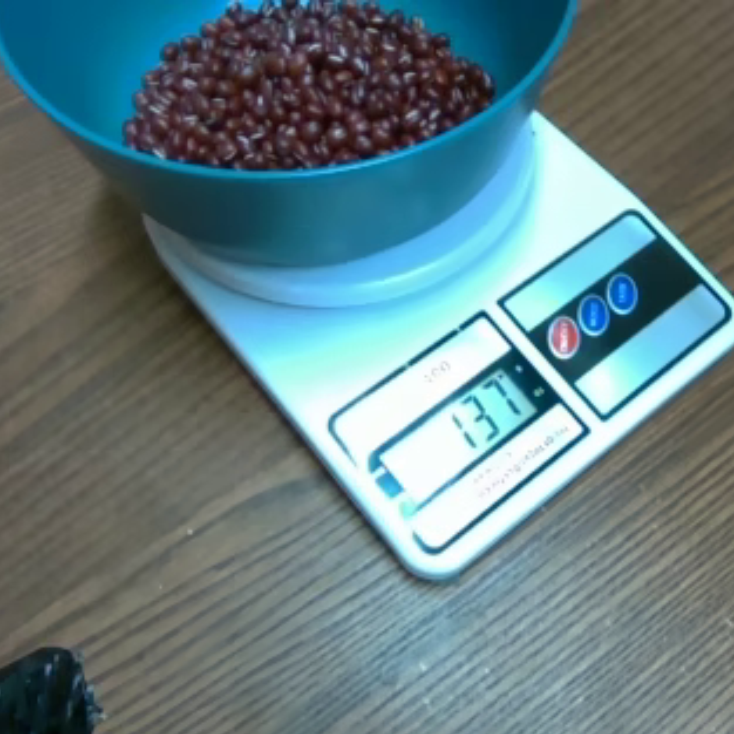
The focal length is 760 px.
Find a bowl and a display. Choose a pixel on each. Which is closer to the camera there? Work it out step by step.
Bowl: at (280, 219), depth ≈ 20.0 cm
Display: at (488, 411), depth ≈ 25.0 cm
Compare the depths: 20.0 < 25.0
Answer: bowl
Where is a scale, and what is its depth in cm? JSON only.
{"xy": [463, 359], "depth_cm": 25.4}
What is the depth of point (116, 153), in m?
0.182
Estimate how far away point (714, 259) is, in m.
0.302
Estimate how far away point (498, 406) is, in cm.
25.1
